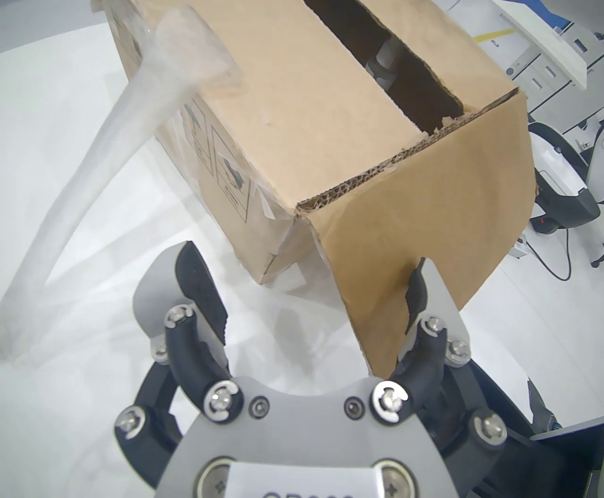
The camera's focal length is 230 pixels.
Pixel column 378, row 153 appears at a camera distance of 5 inches.
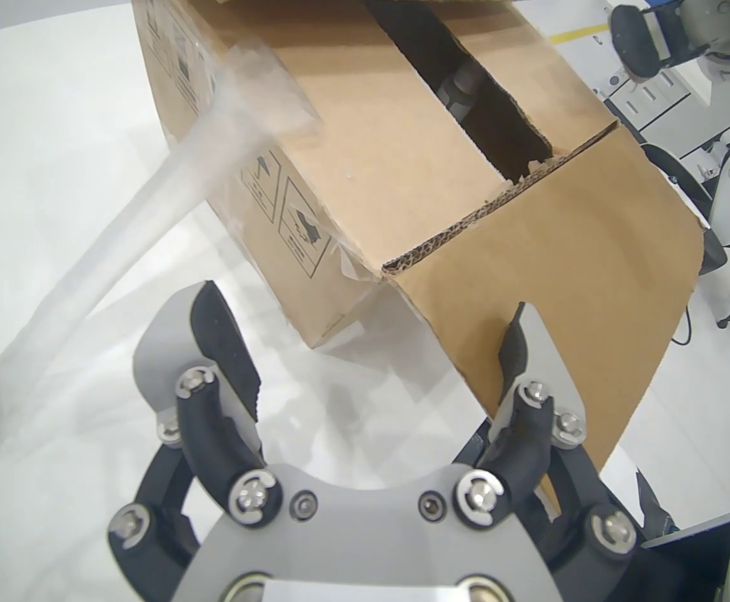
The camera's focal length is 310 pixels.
Pixel column 312, row 294 appears at a camera distance of 7 inches.
